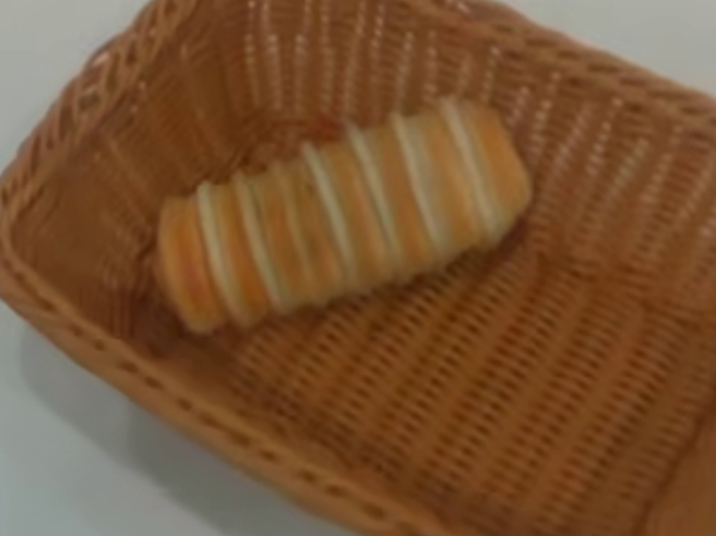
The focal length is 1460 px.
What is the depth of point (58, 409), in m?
0.591
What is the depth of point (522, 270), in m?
0.586
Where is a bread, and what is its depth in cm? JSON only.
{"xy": [376, 207], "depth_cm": 55.2}
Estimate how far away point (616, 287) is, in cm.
57.8
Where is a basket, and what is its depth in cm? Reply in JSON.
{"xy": [577, 419], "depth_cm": 55.7}
